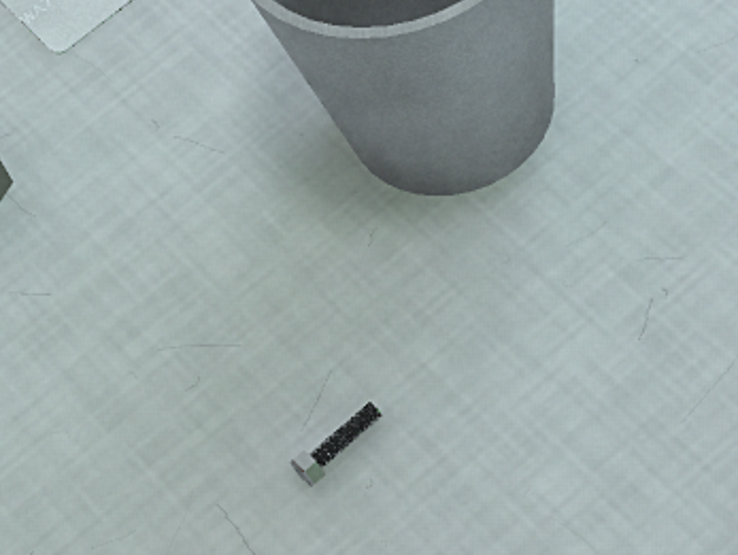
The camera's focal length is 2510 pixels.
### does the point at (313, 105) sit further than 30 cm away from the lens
Yes

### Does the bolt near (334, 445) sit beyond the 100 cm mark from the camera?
No

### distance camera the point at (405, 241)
63.5 cm

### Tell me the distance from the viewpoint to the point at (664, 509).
58.1 cm

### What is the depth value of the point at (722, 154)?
62.9 cm

